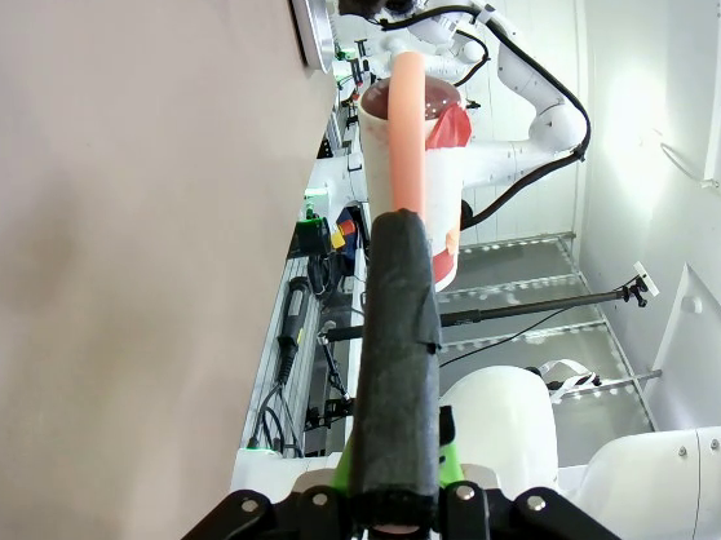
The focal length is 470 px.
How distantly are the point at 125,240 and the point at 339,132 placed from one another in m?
2.15

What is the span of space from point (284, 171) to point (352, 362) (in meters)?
0.67

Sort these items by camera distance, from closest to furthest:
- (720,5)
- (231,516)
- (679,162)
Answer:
(231,516) < (720,5) < (679,162)

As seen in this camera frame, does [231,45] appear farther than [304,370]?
No

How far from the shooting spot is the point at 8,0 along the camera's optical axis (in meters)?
0.13

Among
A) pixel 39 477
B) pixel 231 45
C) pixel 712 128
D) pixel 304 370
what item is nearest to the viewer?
pixel 39 477

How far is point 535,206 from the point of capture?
4.35 m

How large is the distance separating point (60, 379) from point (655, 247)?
11.150 ft

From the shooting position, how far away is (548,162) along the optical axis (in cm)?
102.7

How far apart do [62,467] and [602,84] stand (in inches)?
154.79

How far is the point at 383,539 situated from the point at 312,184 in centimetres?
101.7

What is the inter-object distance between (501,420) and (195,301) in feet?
0.93

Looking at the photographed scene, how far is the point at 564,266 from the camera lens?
13.799 ft

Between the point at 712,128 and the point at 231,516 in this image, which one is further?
the point at 712,128

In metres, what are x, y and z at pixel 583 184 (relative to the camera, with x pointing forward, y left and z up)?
(3.970, -2.063, 0.812)

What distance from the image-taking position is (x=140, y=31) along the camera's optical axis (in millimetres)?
244

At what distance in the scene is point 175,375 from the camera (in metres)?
0.25

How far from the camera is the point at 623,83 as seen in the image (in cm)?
282.6

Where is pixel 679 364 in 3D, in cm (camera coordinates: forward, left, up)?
(257.7, -212.7, -61.3)

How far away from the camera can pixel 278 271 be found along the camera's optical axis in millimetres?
472

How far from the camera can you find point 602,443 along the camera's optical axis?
2.74 meters

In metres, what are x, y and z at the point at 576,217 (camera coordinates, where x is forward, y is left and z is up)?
(4.235, -2.112, 0.526)

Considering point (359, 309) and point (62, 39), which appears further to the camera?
point (359, 309)
